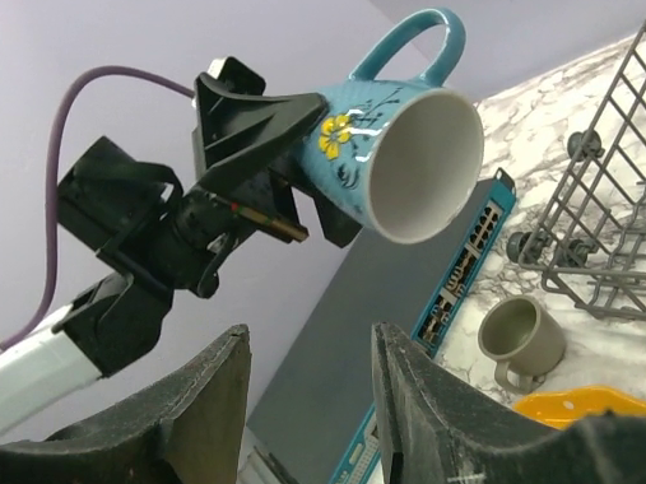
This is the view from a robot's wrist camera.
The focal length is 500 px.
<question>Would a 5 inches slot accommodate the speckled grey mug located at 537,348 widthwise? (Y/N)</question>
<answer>Y</answer>
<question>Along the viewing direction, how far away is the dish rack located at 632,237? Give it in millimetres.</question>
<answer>467 millimetres</answer>
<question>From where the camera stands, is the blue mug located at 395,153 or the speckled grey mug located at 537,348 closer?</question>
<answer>the blue mug</answer>
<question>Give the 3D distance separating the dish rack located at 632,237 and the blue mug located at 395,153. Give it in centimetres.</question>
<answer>31.5 centimetres</answer>
